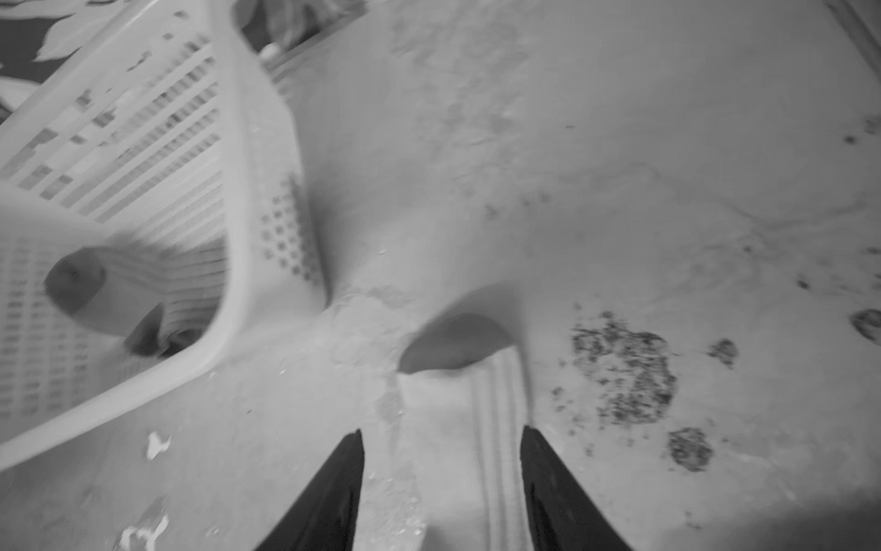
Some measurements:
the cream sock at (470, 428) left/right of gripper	Right.
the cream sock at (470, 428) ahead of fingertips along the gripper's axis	6.8 cm.
